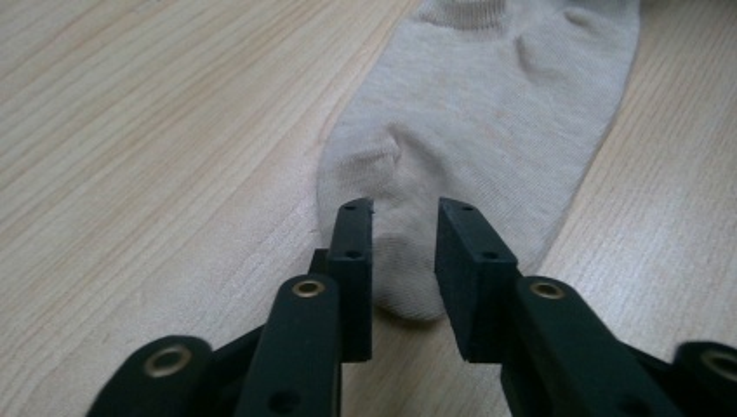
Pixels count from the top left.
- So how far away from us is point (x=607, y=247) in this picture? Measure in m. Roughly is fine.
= 0.12
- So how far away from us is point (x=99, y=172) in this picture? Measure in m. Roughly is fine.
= 0.13
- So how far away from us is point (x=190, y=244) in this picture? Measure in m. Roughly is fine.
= 0.12
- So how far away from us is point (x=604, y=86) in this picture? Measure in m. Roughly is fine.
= 0.14
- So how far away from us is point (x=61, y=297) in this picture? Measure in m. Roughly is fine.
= 0.11
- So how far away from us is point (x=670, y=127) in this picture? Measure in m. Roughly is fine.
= 0.14
